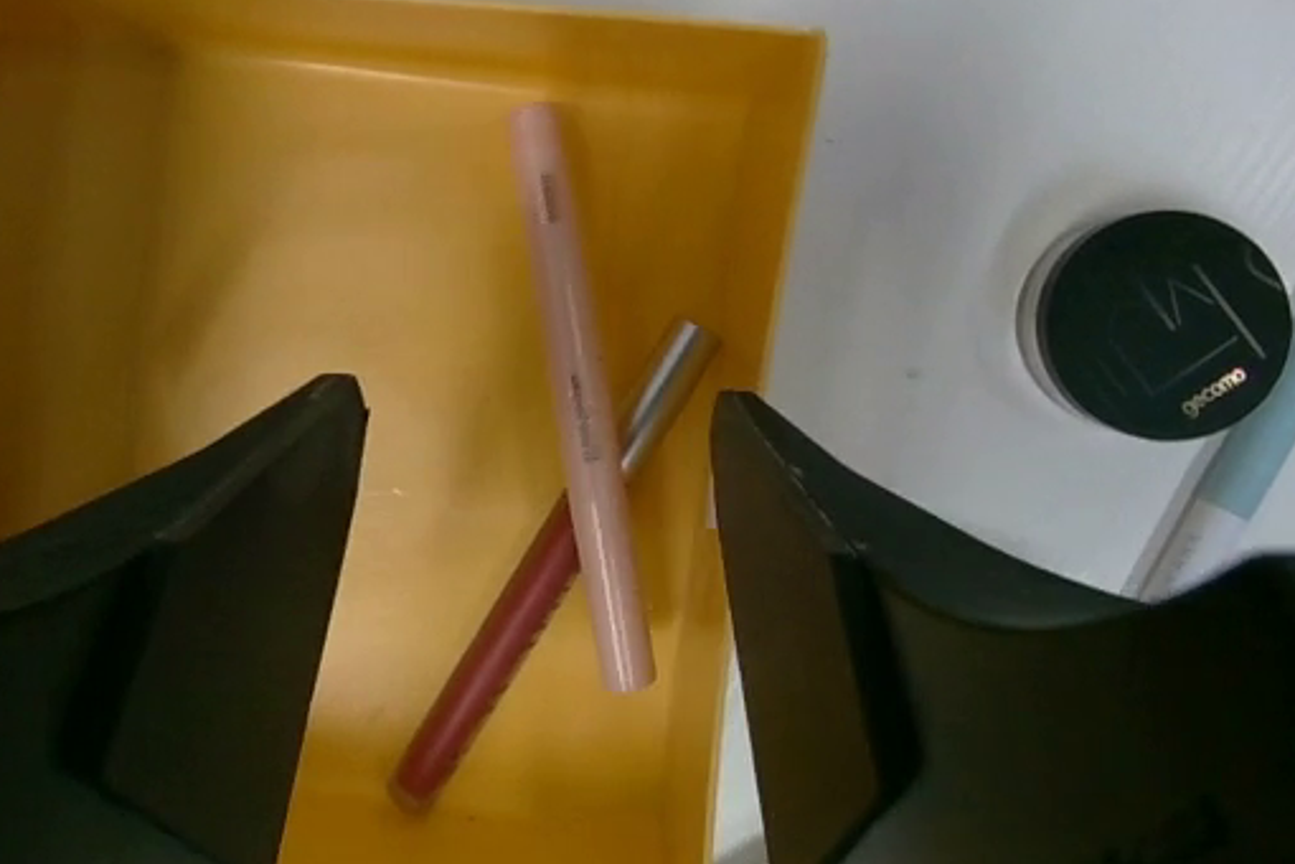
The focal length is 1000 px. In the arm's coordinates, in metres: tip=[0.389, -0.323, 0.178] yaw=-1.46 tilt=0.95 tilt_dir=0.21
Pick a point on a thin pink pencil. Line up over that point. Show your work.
Thin pink pencil: at (590, 451)
Going straight down, the gripper lands at: (589, 388)
Offset right in the image: about -0.001 m
Offset up in the image: about -0.014 m
Image right, in the arm's axes = (cos(yaw), sin(yaw)) = (cos(-1.46), sin(-1.46)) = (0.111, -0.994)
Image up, in the arm's axes = (-sin(yaw), cos(yaw)) = (0.994, 0.111)
Move = offset right * image right + offset up * image up = -0.001 * (0.111, -0.994) + (-0.014) * (0.994, 0.111) = (-0.014, -0.001) m
New position = tip + move = (0.389, -0.323) + (-0.014, -0.001) = (0.375, -0.324) m
Distance to move = sqrt((-0.014)^2 + (-0.001)^2) = 0.014 m
Already lined up (within 0.02 m)? 0.014 < 0.02, so yes
